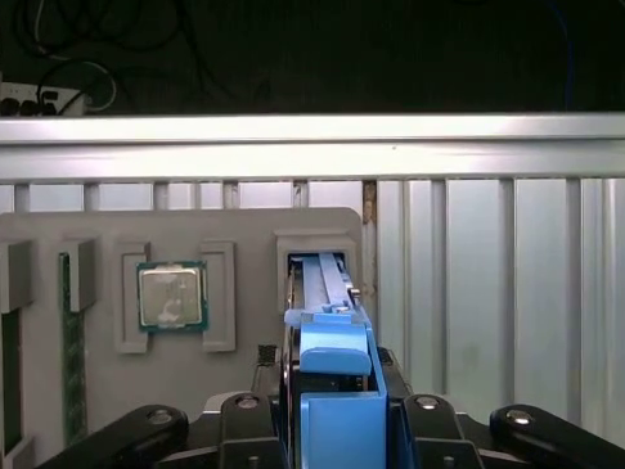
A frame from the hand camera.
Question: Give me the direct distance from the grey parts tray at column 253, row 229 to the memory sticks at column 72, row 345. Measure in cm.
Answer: Just about 11.4 centimetres.

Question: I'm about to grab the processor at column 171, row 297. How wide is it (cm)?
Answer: Looks like 3.6 centimetres.

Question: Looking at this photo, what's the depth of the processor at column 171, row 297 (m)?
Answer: About 0.272 metres from the camera.

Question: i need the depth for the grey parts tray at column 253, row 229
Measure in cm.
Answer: Estimated at 28.6 centimetres.

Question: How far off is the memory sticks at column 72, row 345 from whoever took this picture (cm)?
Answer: It's 26.8 centimetres away.

